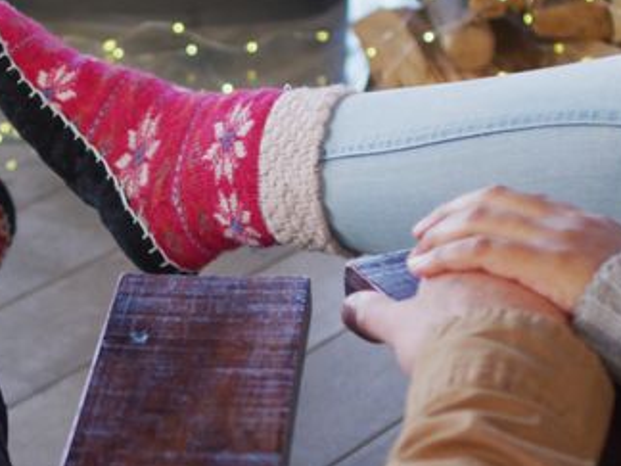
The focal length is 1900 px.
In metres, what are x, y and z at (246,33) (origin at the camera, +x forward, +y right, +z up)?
(2.59, -0.09, 0.27)

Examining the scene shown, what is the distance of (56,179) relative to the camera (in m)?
2.24

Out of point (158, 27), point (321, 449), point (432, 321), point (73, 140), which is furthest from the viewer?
point (158, 27)

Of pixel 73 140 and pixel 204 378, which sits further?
pixel 73 140

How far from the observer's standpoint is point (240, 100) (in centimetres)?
133

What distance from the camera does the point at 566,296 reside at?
91cm

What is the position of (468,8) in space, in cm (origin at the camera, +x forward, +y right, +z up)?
(237, 19, 28)

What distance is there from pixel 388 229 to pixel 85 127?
0.31 metres

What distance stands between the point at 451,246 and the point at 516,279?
47 millimetres

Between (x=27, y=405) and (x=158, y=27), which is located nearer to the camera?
(x=27, y=405)

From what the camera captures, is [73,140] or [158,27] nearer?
[73,140]

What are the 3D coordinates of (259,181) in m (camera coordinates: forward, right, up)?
(1.30, -0.03, 0.04)

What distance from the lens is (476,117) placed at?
121 centimetres

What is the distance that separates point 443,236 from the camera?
97cm

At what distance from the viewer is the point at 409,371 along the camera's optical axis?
2.92 ft

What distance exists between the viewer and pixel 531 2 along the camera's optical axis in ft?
7.73

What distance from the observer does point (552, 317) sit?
2.96 ft

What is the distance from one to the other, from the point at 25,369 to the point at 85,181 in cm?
44

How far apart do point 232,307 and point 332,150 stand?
0.31 meters

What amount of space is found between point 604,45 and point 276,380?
1535 mm

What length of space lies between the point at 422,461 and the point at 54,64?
0.79 metres

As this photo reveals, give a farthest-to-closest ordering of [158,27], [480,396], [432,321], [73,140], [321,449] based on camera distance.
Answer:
[158,27]
[321,449]
[73,140]
[432,321]
[480,396]

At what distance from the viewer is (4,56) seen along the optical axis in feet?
4.93
